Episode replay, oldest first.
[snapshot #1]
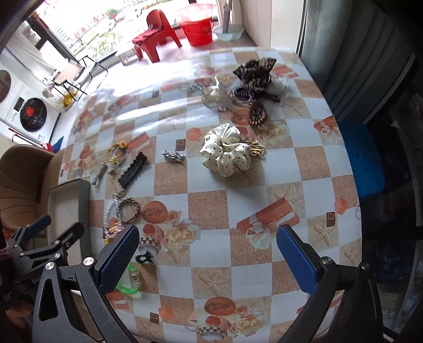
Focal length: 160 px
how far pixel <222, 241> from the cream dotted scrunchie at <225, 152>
approximately 13.9 cm
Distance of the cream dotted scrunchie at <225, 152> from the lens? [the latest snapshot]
approximately 23.7 cm
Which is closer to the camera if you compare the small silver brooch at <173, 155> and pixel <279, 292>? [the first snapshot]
pixel <279, 292>
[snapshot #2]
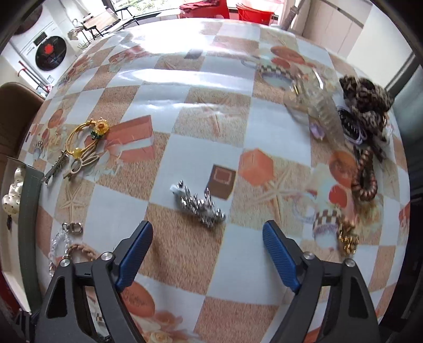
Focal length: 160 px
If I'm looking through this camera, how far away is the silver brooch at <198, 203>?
approximately 12.5 cm
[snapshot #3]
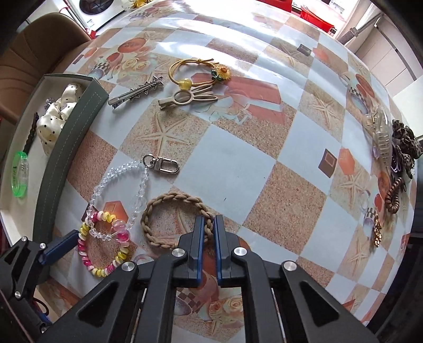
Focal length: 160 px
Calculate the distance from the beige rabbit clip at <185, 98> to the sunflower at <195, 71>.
approximately 4.3 cm
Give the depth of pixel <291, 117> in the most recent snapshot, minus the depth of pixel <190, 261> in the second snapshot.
2.3 cm
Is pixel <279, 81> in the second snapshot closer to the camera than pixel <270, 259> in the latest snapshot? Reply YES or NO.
NO
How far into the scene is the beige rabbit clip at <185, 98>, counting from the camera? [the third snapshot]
approximately 14.1 cm
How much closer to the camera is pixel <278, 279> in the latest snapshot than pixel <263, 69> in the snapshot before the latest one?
9.5 cm
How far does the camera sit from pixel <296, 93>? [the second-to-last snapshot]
approximately 12.7 cm
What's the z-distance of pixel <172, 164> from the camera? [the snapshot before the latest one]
approximately 13.6 cm
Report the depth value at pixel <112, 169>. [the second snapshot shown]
approximately 14.0 cm
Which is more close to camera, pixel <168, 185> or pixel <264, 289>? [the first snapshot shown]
pixel <264, 289>
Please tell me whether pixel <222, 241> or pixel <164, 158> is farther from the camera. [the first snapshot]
pixel <164, 158>
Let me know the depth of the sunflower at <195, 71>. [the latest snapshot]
approximately 14.8 cm
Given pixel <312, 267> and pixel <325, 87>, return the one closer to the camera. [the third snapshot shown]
pixel <312, 267>
